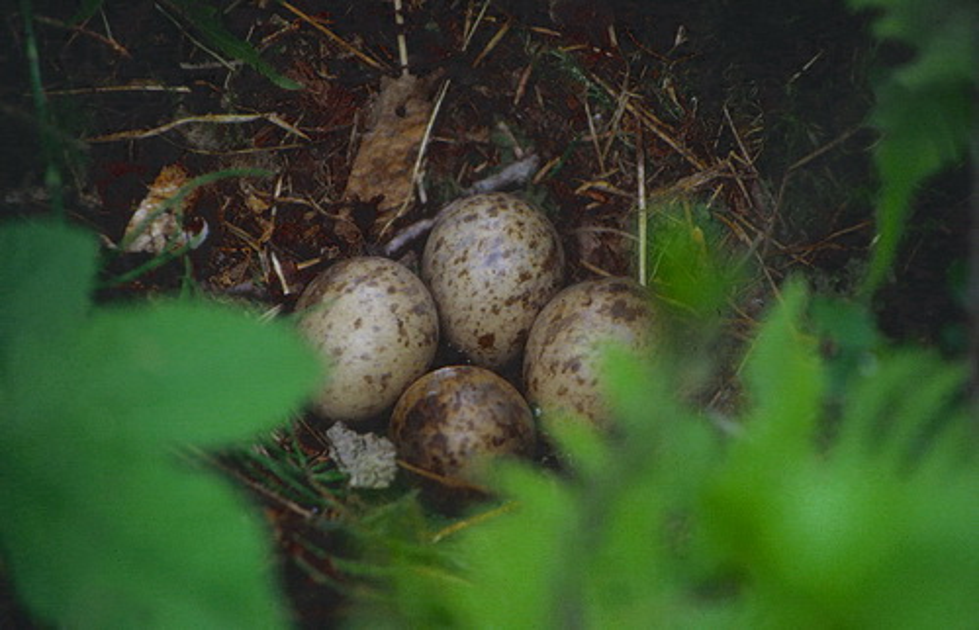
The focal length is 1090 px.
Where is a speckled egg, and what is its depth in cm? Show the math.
Position in the image: (492, 274)
Edge pixels: (484, 366), (498, 194)
Span in pixels = √((498 - 484)² + (366 - 194)²) = 173 px
Physical span ≈ 4.4 cm
Distance = focal length × physical span / span in pixels = 1090 × 4.4 / 173 = 27.7 cm
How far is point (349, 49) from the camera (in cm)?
29.3
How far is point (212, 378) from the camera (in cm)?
16.5
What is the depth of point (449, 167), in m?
0.30
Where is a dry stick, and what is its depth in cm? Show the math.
Position in the image: (198, 120)
Edge pixels: (87, 139), (304, 134)
Span in pixels = √((304 - 87)² + (139 - 134)²) = 217 px
Physical span ≈ 5.6 cm
Distance = focal length × physical span / span in pixels = 1090 × 5.6 / 217 = 28.1 cm
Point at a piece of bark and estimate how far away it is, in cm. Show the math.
Position in the image: (390, 145)
Edge pixels: (372, 229), (412, 75)
Span in pixels = √((412 - 372)² + (229 - 75)²) = 159 px
Physical span ≈ 4.4 cm
Distance = focal length × physical span / span in pixels = 1090 × 4.4 / 159 = 30.2 cm
